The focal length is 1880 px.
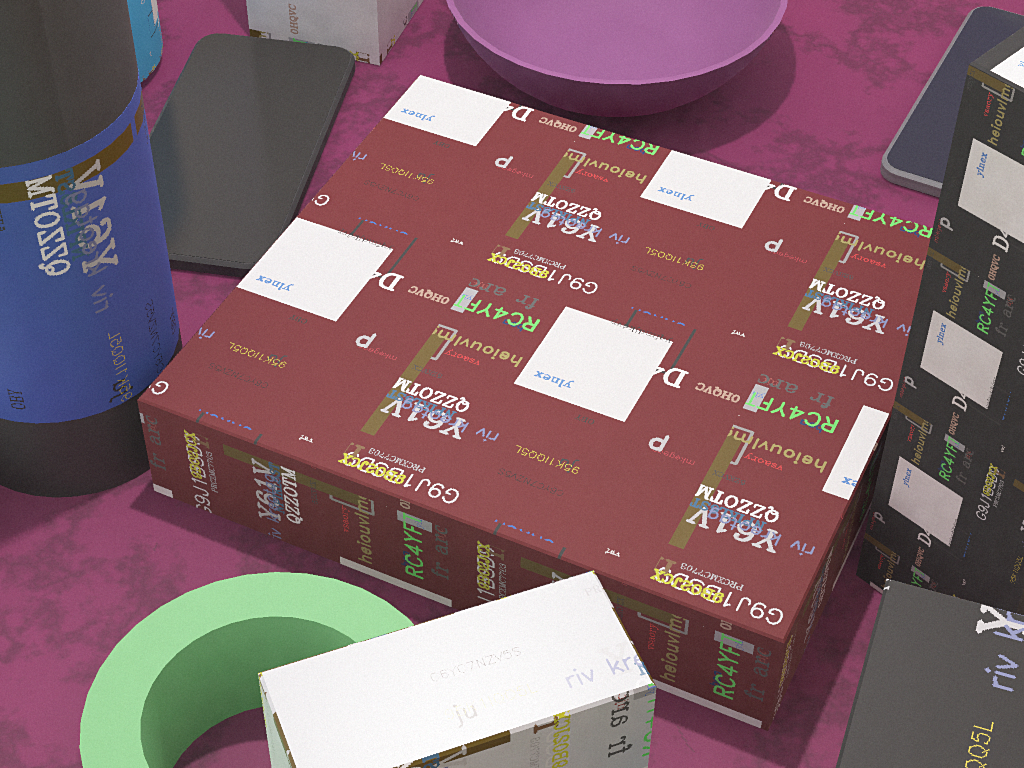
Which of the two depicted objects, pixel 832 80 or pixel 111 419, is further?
pixel 832 80

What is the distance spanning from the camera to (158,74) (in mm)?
879

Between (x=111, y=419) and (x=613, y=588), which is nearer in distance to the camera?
(x=613, y=588)

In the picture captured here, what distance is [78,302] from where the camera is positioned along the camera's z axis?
0.632 meters

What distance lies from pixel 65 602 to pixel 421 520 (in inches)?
5.23

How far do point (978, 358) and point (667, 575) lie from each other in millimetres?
121

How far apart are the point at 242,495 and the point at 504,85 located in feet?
0.941

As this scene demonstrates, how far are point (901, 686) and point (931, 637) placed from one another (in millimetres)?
16

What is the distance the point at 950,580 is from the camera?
0.633 metres

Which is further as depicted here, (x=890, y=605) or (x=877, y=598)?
(x=877, y=598)

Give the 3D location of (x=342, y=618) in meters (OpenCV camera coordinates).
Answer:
(-0.054, 0.074, 0.597)

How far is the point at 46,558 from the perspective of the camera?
0.674 m

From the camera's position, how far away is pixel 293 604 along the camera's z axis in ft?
1.969

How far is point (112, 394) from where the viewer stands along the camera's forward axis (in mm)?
668

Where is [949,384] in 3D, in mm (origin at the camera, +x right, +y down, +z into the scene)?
(136, 0, 585)

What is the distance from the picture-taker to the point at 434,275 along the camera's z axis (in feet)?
2.324

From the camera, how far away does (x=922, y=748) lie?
16.23 inches

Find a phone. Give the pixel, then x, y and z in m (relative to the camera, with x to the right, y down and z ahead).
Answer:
(242, 145), at (-0.119, -0.105, 0.829)
